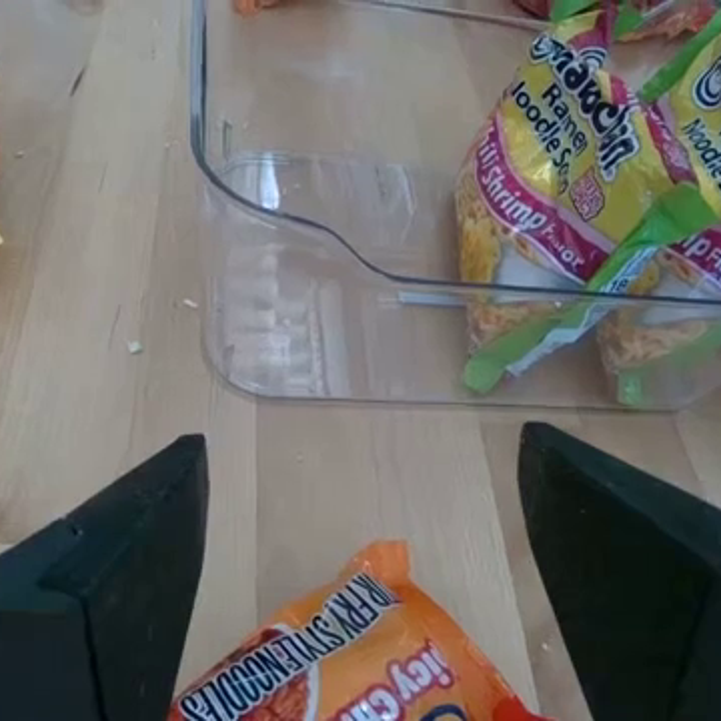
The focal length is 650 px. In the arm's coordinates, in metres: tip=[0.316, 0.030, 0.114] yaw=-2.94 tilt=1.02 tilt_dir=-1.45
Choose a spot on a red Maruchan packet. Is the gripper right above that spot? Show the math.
Red Maruchan packet: pixel (359, 657)
Going straight down, the gripper lands at: (277, 629)
Offset right in the image ≈ 0.021 m
Offset up in the image ≈ -0.008 m
Image right, in the arm's axes = (cos(yaw), sin(yaw)) = (cos(-2.94), sin(-2.94)) = (-0.980, -0.200)
Image up, in the arm's axes = (-sin(yaw), cos(yaw)) = (0.200, -0.980)
Move = offset right * image right + offset up * image up = 0.021 * (-0.980, -0.200) + (-0.008) * (0.200, -0.980) = (-0.022, 0.004) m
New position = tip + move = (0.316, 0.030) + (-0.022, 0.004) = (0.294, 0.034) m
Length of the move = sqrt((-0.022)^2 + 0.004^2) = 0.022 m
Lined up (within 0.02 m)? 0.022 >= 0.02, so no
